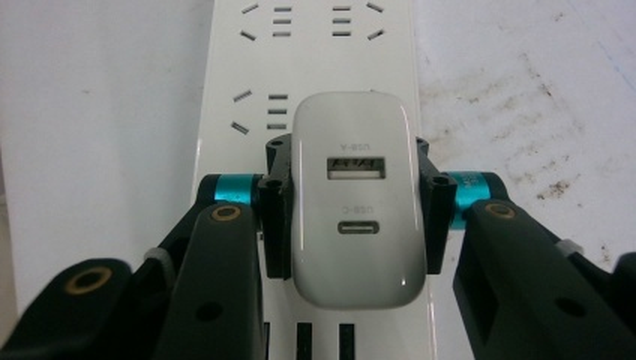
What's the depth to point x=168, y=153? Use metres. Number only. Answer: 0.16
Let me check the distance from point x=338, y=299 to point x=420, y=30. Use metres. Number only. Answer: 0.15
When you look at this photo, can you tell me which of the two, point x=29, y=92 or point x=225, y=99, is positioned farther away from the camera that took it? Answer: point x=29, y=92
